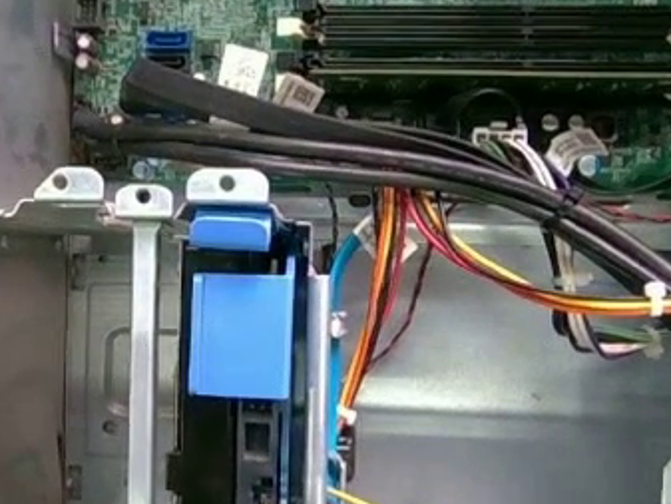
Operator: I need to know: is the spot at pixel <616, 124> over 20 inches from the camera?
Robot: No
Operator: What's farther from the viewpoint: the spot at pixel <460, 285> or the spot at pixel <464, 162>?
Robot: The spot at pixel <460, 285>
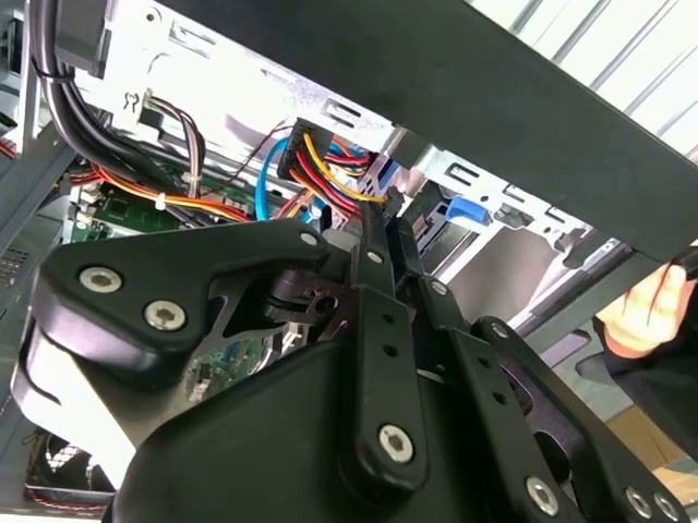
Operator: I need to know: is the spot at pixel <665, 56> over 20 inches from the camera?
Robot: No
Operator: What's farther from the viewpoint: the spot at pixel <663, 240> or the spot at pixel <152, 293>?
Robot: The spot at pixel <663, 240>
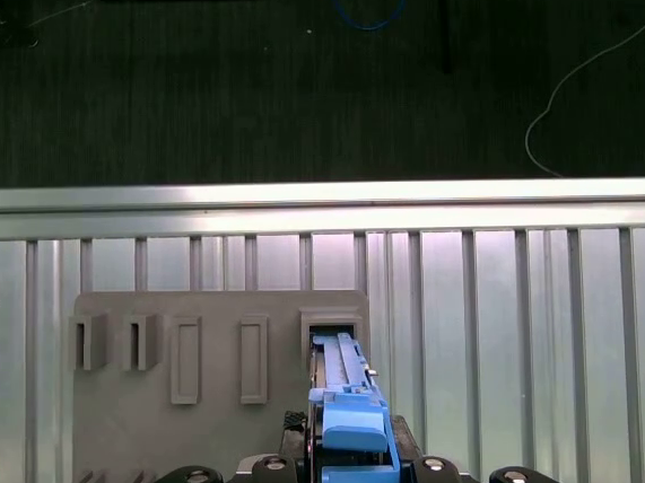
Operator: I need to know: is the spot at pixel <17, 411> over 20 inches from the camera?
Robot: No
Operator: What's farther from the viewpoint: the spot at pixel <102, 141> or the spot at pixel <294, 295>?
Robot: The spot at pixel <102, 141>
